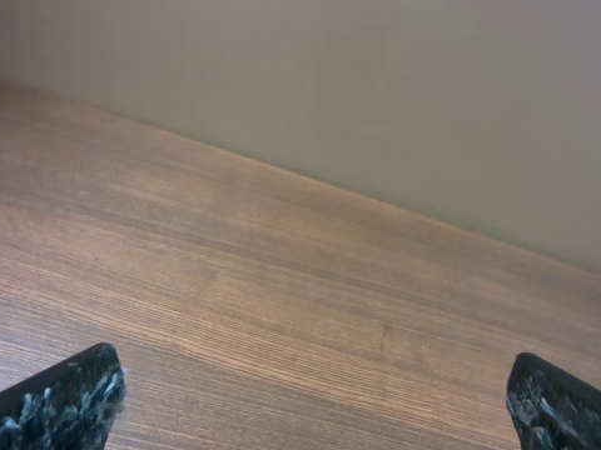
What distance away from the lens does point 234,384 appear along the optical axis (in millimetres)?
287

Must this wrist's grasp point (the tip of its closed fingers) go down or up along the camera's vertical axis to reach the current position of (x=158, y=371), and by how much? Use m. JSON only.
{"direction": "down", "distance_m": 0.066}

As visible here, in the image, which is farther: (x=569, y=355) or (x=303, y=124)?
(x=303, y=124)

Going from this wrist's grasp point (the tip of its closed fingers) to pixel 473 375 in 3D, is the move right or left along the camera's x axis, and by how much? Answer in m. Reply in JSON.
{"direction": "right", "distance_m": 0.153}

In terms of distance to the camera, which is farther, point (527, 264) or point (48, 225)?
point (527, 264)

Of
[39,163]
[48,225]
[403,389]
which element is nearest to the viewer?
[403,389]

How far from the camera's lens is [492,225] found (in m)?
0.634

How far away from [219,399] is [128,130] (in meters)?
0.447

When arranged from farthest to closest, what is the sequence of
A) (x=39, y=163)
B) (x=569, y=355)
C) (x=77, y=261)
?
(x=39, y=163) → (x=569, y=355) → (x=77, y=261)

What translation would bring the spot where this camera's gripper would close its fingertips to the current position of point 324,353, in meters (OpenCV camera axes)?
(0.016, 0.072, 0.239)

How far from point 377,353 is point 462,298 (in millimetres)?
167

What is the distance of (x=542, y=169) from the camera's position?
1.903 ft

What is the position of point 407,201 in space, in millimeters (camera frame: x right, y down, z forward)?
(170, -37, 636)

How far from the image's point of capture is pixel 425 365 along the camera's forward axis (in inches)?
13.87

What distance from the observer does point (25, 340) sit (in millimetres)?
272

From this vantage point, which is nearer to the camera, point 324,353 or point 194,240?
point 324,353

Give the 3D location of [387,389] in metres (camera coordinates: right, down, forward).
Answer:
(0.069, 0.131, 0.318)

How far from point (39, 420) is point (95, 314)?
0.851ft

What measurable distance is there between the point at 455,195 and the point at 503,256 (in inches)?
4.59

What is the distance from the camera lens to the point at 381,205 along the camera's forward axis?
0.614 metres

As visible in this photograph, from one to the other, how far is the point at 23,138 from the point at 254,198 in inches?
10.99

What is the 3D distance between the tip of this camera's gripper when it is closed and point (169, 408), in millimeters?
203

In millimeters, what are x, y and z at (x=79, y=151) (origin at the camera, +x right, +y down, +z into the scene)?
(-265, -88, 500)

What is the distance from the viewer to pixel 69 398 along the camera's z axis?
3.08 inches

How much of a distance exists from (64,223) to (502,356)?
438 mm

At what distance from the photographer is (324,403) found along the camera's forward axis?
0.293m

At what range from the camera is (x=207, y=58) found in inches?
22.64
